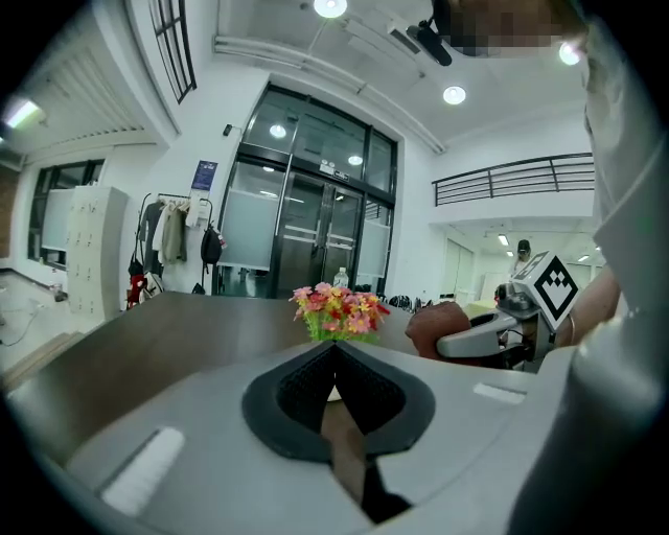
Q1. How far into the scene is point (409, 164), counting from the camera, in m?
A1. roughly 3.428 m

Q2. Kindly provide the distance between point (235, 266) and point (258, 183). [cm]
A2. roughly 143.8 cm

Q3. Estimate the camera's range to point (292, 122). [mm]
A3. roughly 2420 mm

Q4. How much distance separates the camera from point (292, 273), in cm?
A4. roughly 273.5 cm

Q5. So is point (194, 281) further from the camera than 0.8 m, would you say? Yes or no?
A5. yes

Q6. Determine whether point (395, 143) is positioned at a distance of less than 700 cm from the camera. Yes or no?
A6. yes

